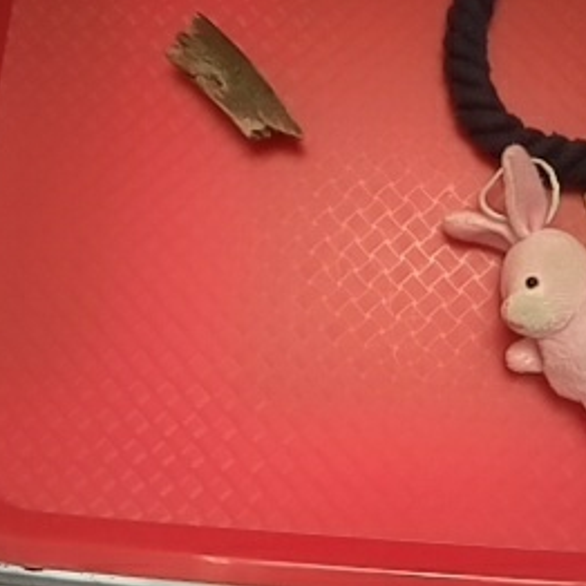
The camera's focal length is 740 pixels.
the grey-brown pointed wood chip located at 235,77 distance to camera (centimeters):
27.8
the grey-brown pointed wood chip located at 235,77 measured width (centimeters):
2.1
